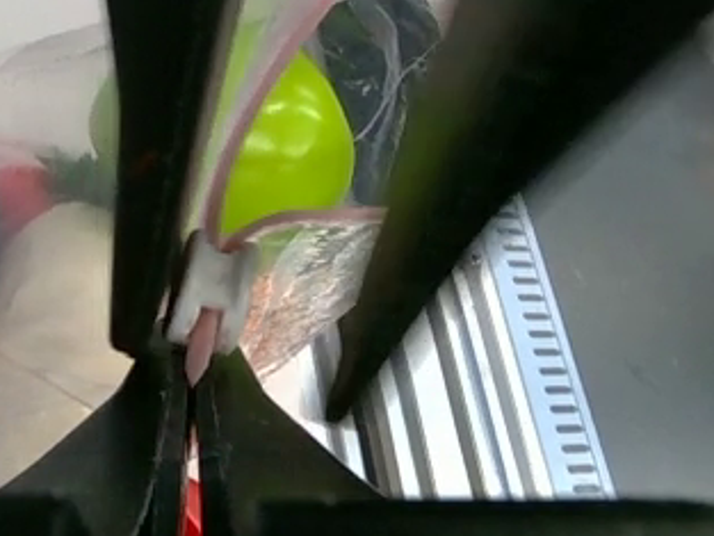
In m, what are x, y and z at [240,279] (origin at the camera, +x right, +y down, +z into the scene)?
(-0.017, 0.002, 0.130)

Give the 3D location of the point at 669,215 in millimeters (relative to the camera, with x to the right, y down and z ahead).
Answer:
(207, -36, 636)

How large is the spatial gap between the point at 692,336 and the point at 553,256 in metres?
0.10

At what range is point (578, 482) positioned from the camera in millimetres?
502

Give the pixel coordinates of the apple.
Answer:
(281, 140)

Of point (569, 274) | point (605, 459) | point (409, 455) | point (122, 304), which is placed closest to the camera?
point (122, 304)

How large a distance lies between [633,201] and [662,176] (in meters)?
0.04

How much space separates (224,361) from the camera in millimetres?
123

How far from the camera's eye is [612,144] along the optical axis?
2.119 ft

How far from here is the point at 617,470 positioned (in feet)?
1.70

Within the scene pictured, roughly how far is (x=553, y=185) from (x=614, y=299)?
0.08 meters

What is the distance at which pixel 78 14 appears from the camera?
498 millimetres

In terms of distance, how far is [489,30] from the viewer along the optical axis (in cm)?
8.7

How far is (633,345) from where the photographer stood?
56.6cm

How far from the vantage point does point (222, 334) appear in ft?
0.42

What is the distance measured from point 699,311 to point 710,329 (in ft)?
0.04

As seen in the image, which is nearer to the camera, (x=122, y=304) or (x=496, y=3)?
(x=496, y=3)

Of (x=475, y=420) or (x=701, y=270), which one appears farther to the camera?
(x=701, y=270)
